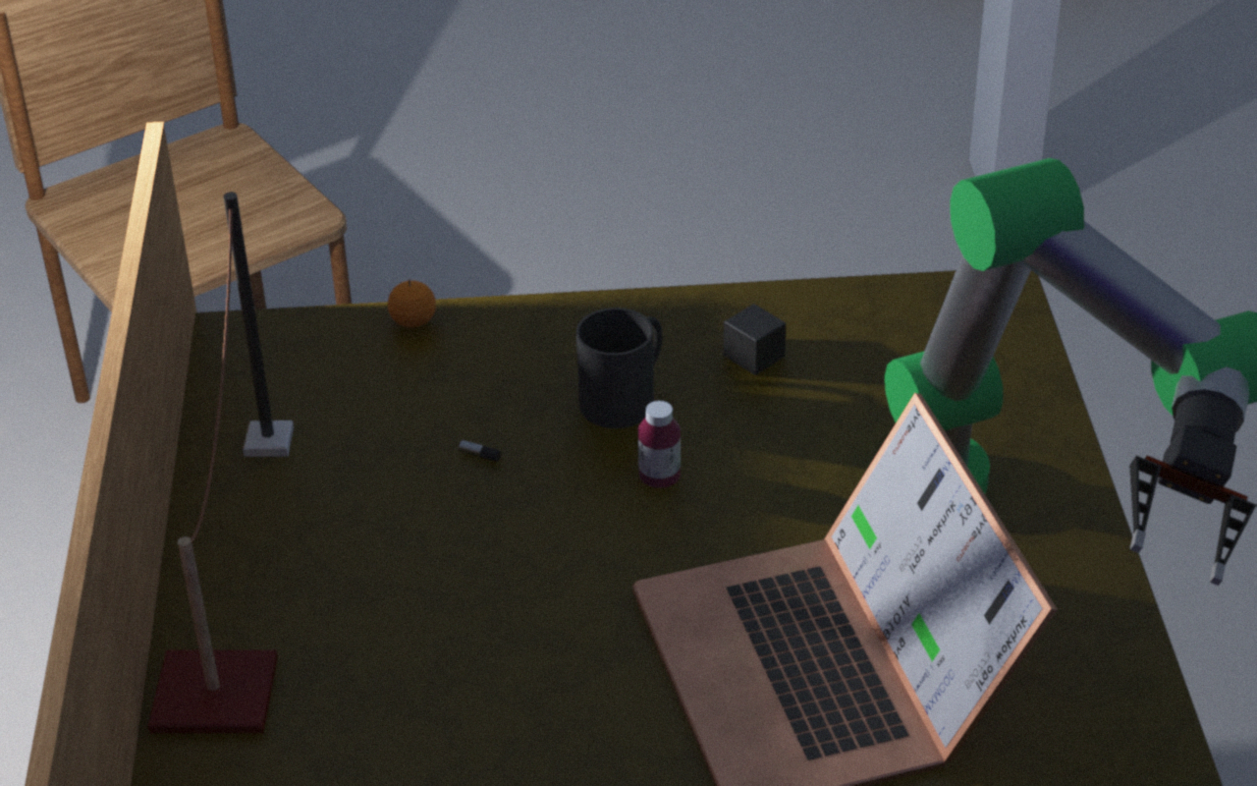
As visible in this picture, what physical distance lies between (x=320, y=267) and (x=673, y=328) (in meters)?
1.79

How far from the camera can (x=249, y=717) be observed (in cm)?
229.9

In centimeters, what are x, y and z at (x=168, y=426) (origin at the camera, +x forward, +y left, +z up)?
(260.7, 54.3, -4.0)

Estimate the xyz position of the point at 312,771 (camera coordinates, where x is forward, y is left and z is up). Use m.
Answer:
(2.260, 0.323, -0.388)

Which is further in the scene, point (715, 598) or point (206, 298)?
point (206, 298)

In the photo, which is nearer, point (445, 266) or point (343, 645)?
point (343, 645)

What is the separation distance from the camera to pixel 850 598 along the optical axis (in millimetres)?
2424

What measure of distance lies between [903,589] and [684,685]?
0.838 ft

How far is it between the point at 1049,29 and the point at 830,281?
1.59 metres

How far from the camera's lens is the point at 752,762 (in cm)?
224.4

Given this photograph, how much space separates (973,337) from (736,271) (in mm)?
2099

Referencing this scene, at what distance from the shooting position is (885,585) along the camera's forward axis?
2.38 metres

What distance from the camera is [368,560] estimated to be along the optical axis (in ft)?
8.21

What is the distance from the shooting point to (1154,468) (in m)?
2.16

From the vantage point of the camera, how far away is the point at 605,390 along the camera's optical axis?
2638 millimetres

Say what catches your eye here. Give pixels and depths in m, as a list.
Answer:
- battery (479, 451): 2.627 m
- mug (617, 365): 2.612 m

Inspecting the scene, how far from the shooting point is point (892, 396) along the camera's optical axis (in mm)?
2513

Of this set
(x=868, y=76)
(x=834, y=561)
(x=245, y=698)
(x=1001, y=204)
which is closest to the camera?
(x=1001, y=204)
